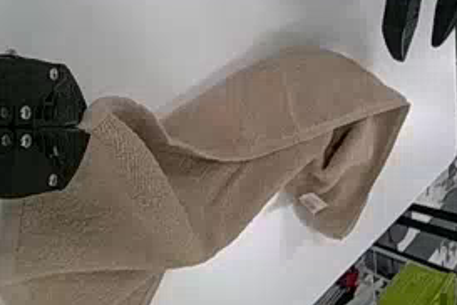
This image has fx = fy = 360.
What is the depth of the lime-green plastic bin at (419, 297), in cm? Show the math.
True size ≈ 31.7 cm
Opposite edges: (382, 294), (456, 294)
Size in the image = 456 − 382 = 74 px
Depth = focal length × true size ÷ size in the image = 360 × 31.7 ÷ 74 = 154.2 cm
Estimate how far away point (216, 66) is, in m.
0.37
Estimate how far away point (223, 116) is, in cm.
35.5
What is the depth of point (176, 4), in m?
0.34
